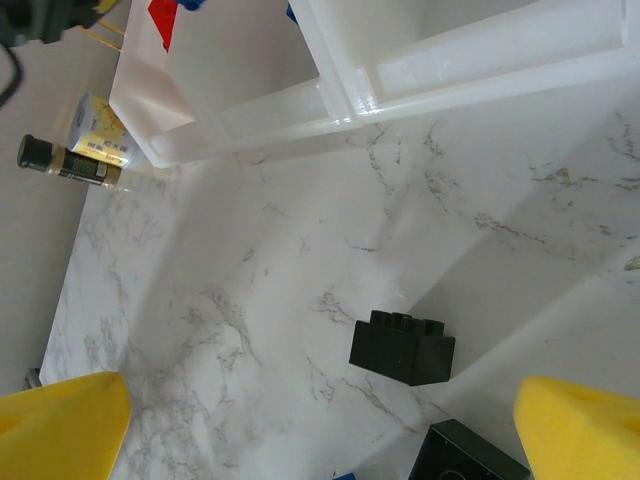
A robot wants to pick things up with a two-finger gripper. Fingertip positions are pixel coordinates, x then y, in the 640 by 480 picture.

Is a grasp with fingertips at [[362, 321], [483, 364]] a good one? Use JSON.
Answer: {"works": true}

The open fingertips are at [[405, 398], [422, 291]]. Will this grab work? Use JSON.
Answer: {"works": true}

